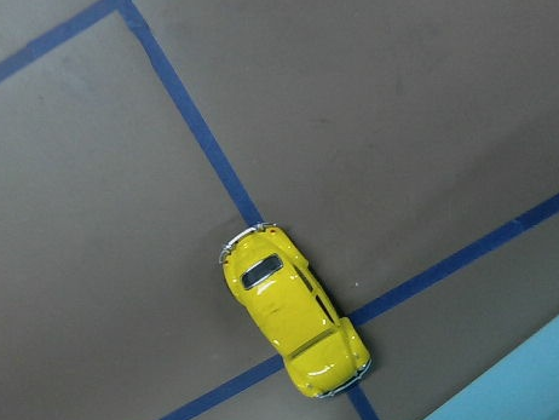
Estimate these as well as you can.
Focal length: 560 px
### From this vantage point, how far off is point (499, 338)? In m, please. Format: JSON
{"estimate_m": 0.339}

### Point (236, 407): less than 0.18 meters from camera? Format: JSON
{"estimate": false}

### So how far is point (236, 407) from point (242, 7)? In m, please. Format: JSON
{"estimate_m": 0.243}

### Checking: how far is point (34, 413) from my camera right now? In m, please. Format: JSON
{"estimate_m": 0.356}

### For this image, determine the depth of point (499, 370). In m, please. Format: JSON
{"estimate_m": 0.326}

